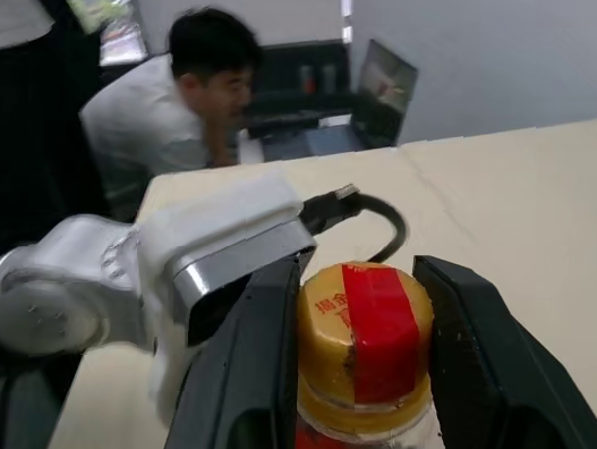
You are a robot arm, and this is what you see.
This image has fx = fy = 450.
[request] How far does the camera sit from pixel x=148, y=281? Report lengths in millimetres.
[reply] 124 millimetres
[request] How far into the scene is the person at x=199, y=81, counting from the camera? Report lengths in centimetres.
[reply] 92.6 centimetres
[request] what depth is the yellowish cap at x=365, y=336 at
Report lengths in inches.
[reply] 3.1 inches
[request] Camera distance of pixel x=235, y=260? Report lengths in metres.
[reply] 0.112 metres
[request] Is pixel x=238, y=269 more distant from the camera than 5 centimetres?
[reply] Yes
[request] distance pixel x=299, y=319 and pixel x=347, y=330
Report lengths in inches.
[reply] 0.4 inches
